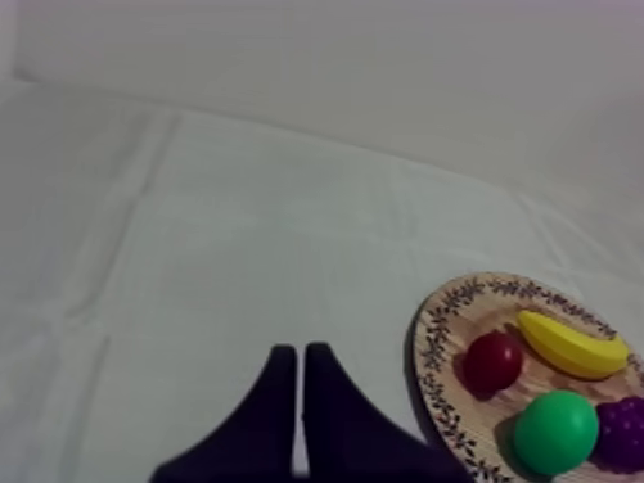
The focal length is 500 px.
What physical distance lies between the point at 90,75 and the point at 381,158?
1.397 feet

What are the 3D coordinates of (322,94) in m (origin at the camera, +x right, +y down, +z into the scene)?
(0.001, -0.202, 0.662)

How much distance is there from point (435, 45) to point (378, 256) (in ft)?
1.085

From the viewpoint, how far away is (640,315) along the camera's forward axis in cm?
58.7

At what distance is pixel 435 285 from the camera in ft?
1.614

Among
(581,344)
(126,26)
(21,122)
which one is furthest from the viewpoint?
(126,26)

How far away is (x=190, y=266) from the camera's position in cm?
40.9

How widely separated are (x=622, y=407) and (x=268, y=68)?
574mm

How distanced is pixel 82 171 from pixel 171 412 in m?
0.297

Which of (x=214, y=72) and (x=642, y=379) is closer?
(x=642, y=379)

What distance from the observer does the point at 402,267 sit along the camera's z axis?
1.642 feet

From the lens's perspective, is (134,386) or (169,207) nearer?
(134,386)

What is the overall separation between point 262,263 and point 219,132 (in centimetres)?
25.2

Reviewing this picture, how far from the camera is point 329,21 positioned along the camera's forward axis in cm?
61.1

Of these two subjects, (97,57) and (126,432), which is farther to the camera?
(97,57)

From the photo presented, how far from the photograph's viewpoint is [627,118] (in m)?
0.719

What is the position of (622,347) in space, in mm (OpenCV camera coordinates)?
(319, 110, 446)

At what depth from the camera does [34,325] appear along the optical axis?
30.6 centimetres

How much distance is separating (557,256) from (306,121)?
0.396m

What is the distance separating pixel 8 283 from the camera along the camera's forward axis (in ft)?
1.076

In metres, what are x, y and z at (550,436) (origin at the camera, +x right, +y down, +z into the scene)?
(0.165, 0.138, 0.308)

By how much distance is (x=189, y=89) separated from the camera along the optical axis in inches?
25.14

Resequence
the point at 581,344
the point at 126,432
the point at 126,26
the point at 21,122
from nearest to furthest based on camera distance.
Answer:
the point at 126,432 → the point at 581,344 → the point at 21,122 → the point at 126,26
